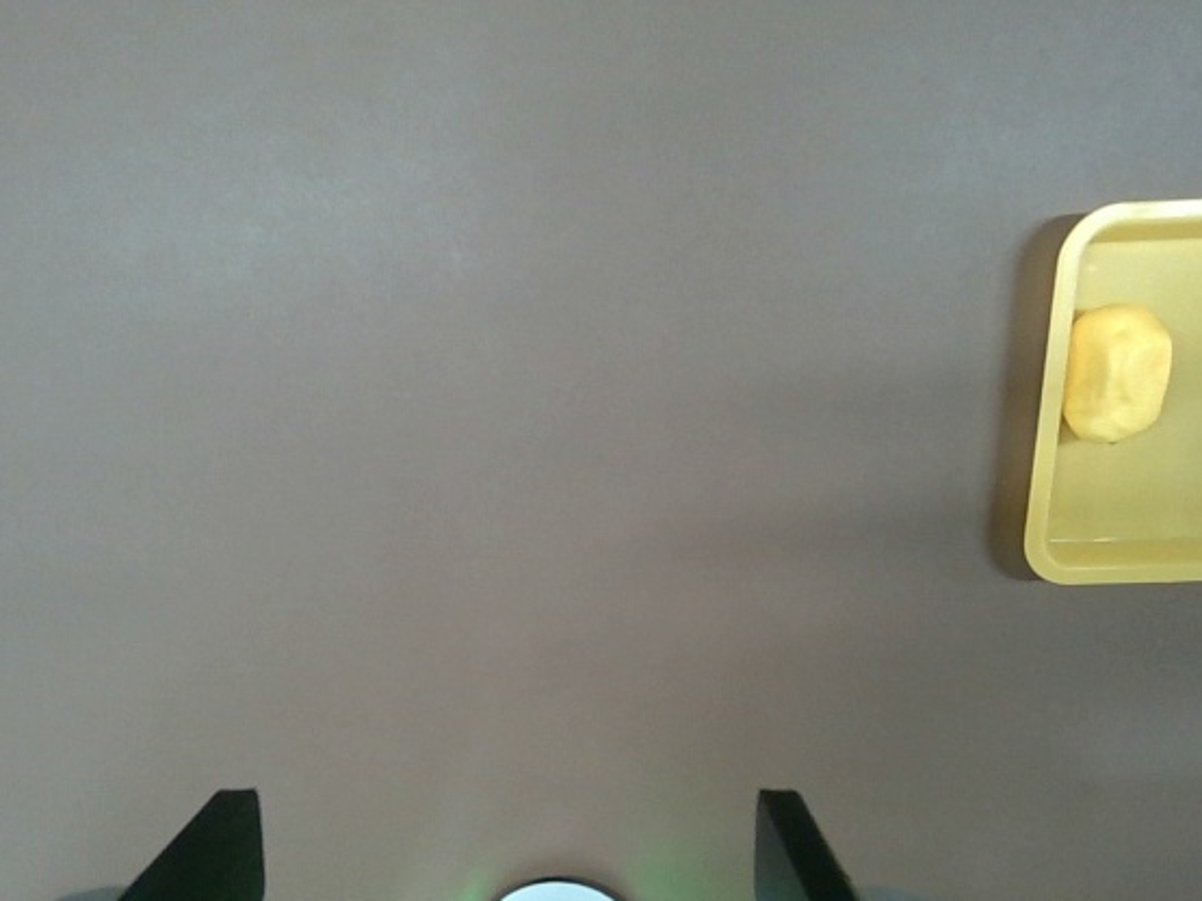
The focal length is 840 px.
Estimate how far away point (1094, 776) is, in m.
0.667
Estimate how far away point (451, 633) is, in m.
0.653
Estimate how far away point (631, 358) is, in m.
0.593
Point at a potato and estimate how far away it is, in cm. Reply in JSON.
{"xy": [1122, 345], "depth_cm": 53.9}
